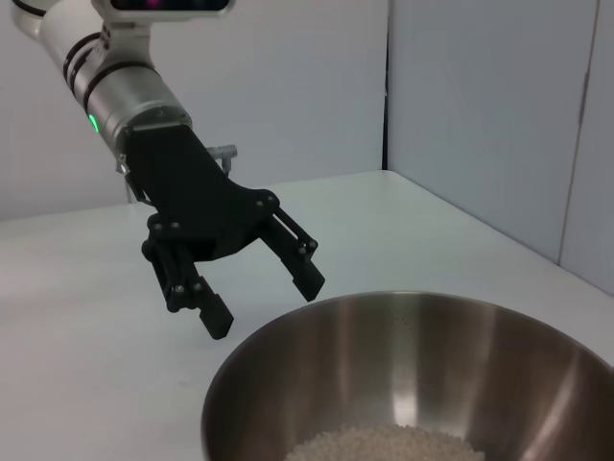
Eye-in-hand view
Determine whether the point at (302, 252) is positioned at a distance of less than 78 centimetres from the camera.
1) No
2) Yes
2
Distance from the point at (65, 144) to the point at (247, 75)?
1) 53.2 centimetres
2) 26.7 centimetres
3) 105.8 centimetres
2
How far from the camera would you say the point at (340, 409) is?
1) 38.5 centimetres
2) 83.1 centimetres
1
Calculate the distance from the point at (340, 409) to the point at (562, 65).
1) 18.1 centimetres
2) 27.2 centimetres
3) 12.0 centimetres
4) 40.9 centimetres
4
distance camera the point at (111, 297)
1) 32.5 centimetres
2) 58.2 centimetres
2
